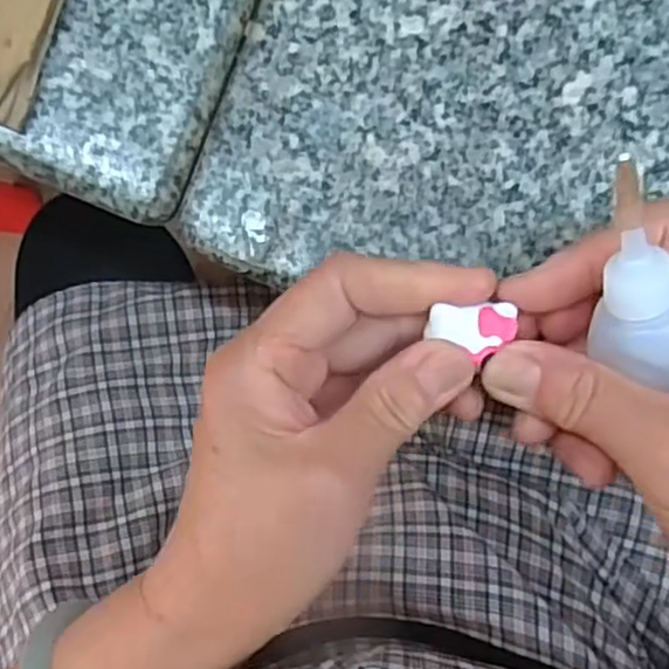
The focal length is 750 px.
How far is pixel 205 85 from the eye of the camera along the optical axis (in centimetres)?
26.4

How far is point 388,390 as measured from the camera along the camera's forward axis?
0.705 feet

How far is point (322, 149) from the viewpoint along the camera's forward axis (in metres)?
0.266

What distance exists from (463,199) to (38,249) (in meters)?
0.354

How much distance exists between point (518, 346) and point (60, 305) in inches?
13.19

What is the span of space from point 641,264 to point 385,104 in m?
0.112

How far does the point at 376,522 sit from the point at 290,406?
20.0cm

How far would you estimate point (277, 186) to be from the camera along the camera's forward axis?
26.6cm

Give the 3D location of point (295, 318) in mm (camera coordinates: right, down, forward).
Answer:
(-12, -3, 210)

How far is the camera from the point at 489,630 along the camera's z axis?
34.3cm

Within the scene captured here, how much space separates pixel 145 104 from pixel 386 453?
0.146m

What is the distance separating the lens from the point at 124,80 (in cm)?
26.4

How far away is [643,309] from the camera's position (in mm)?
196

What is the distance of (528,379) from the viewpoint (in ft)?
0.709

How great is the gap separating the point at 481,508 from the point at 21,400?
0.907ft

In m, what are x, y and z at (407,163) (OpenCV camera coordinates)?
(0.024, -0.056, 0.265)

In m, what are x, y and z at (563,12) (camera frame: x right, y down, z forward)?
(0.073, -0.102, 0.266)

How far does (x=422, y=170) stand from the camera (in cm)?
26.5
